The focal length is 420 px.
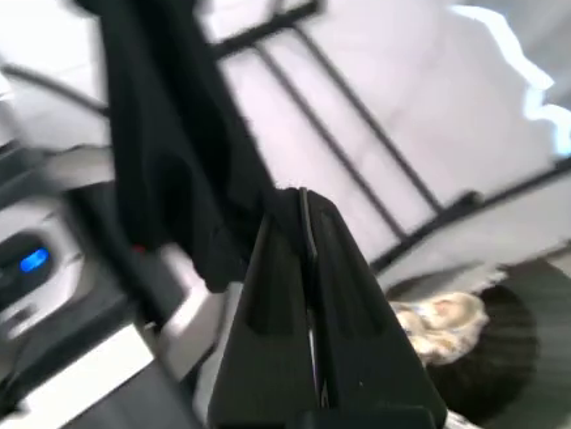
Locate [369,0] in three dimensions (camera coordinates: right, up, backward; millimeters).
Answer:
(262, 675, -1344)

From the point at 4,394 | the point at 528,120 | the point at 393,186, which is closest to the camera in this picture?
the point at 4,394

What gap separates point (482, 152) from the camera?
1.294 meters

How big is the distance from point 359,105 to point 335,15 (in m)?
0.309

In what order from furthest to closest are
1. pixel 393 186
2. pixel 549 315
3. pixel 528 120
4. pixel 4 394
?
1. pixel 528 120
2. pixel 393 186
3. pixel 549 315
4. pixel 4 394

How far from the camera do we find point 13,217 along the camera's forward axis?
1.542 feet

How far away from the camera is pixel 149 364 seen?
0.462 meters

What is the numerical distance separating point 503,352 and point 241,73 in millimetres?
978

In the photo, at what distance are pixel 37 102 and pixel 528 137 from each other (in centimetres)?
140.8

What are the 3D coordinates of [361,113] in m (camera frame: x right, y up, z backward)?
(0.214, 0.290, -1.225)

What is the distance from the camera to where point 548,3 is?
52.18 inches

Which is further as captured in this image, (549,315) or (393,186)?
(393,186)

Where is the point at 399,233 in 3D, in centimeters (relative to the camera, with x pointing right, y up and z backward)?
(30.2, -5.1, -115.0)

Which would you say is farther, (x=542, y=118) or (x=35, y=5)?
(x=542, y=118)

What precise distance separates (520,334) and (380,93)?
0.736 m

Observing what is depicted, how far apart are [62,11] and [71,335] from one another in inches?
37.58

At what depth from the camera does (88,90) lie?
1.031m

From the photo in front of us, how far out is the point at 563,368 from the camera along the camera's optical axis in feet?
2.984

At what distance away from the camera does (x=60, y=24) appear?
1058 millimetres

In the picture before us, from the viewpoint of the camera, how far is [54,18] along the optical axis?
3.469 ft

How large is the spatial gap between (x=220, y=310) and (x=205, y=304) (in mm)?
34

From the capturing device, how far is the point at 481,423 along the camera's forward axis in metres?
0.906

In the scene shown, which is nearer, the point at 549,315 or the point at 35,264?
the point at 35,264
